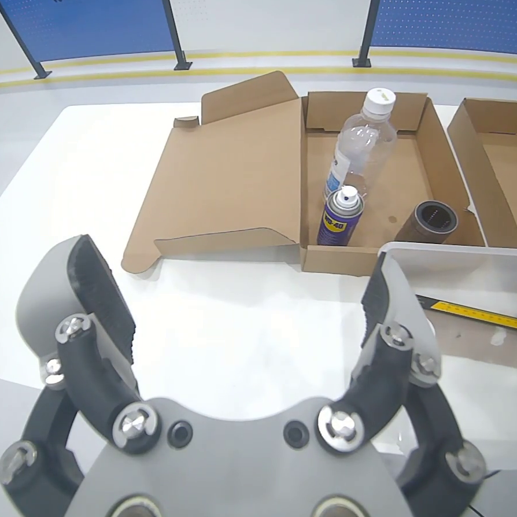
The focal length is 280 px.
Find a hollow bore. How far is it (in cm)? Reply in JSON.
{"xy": [429, 222], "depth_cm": 35.2}
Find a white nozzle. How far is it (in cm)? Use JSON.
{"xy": [349, 194], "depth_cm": 30.9}
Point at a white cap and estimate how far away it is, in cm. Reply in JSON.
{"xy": [380, 103], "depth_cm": 28.0}
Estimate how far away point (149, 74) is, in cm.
228.7
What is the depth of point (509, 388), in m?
0.287
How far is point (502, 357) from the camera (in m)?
0.303
